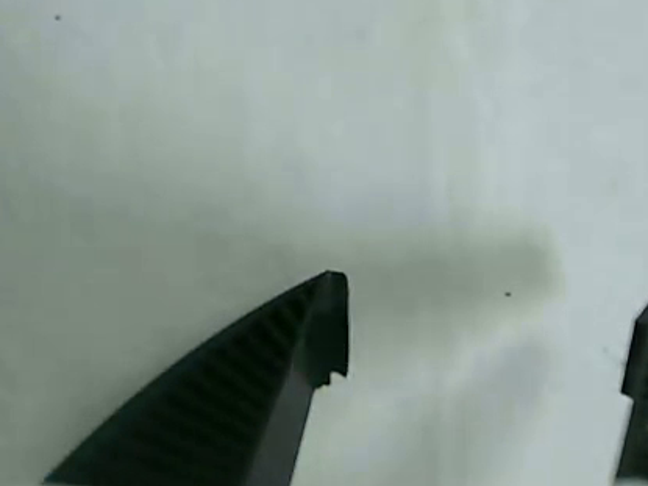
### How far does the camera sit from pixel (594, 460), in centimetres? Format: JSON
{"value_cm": 14.5}

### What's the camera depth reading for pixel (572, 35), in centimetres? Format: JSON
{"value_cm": 13.4}

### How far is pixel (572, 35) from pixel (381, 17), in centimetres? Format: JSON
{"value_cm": 3.8}

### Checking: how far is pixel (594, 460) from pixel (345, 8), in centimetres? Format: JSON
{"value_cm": 10.2}

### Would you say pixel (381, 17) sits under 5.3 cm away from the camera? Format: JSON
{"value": false}

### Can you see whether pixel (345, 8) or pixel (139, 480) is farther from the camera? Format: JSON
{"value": "pixel (345, 8)"}

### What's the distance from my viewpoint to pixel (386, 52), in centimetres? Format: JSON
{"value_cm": 13.0}

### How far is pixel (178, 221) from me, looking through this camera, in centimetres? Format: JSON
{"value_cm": 12.9}

